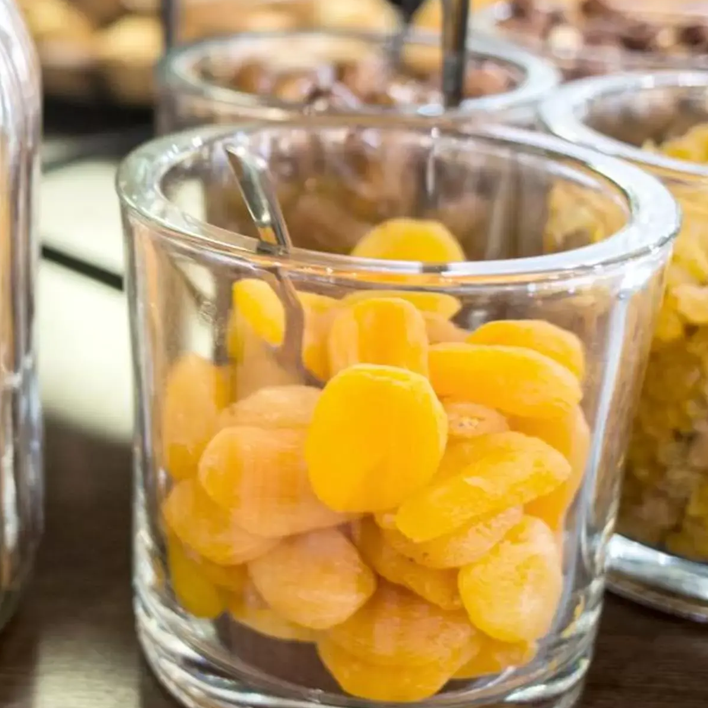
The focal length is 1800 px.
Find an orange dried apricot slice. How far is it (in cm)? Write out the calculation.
Position in the image: (481, 483)
Endpoints: (393, 520), (558, 452)
Size in pixels = sqrt((558 - 393)**2 + (520 - 452)**2) = 178 px
Physical size ~ 3.9 cm
Distance from the camera = focal length * physical size / size in pixels = 1800 * 3.9 / 178 = 39.4 cm
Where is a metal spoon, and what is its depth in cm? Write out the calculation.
Position in the image: (268, 234)
Endpoints: (245, 148), (299, 356)
Size in pixels = sqrt((299 - 245)**2 + (356 - 148)**2) = 215 px
Physical size ~ 4.9 cm
Distance from the camera = focal length * physical size / size in pixels = 1800 * 4.9 / 215 = 41.0 cm
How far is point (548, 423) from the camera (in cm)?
39.8
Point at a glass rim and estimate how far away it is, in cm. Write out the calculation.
Position in the image: (431, 275)
Endpoints: (115, 184), (677, 222)
Size in pixels = sqrt((677 - 115)**2 + (222 - 184)**2) = 563 px
Physical size ~ 13.0 cm
Distance from the camera = focal length * physical size / size in pixels = 1800 * 13.0 / 563 = 41.6 cm
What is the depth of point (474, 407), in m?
0.392
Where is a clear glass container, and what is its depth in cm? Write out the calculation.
Position in the image: (340, 80)
Endpoints: (158, 80), (558, 77)
Size in pixels = sqrt((558 - 158)**2 + (80 - 77)**2) = 400 px
Physical size ~ 13.3 cm
Distance from the camera = focal length * physical size / size in pixels = 1800 * 13.3 / 400 = 59.9 cm
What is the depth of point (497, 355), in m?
0.392
